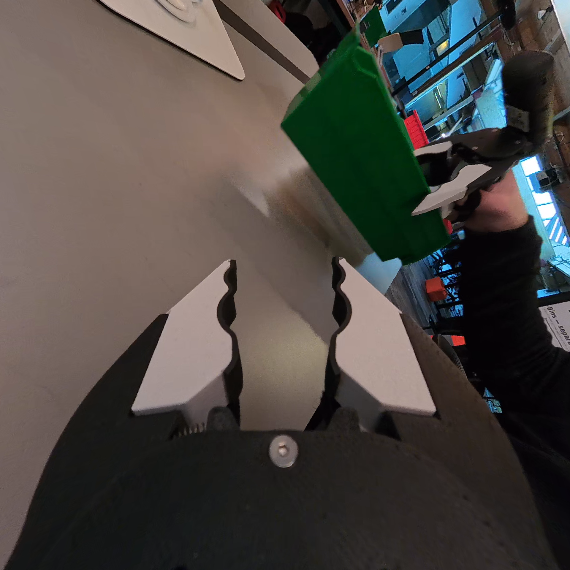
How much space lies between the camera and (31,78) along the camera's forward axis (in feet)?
0.532

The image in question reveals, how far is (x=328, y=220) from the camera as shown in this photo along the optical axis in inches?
18.21

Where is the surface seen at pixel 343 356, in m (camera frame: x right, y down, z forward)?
(0.018, 0.022, 0.074)

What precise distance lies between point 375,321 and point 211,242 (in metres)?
0.189

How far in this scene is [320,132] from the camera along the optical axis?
10.34 inches

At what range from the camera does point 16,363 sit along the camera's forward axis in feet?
0.390

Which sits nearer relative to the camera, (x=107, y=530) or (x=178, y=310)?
(x=107, y=530)

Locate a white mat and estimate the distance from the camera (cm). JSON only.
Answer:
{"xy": [185, 33], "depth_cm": 29.9}

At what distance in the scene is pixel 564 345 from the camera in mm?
584

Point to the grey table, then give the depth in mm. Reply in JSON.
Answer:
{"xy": [108, 185], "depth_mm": 178}

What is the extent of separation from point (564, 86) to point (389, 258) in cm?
713.3

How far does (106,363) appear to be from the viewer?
5.70 inches

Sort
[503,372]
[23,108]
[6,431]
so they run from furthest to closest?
[503,372] → [23,108] → [6,431]

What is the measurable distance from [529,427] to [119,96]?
1.963 ft

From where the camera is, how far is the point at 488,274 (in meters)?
0.382

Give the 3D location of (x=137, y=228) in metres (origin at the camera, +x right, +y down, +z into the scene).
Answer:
(-0.114, -0.044, 0.184)

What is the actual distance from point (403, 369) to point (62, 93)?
27.7cm

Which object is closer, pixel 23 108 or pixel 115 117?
pixel 23 108

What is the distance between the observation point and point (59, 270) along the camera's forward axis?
0.466 ft
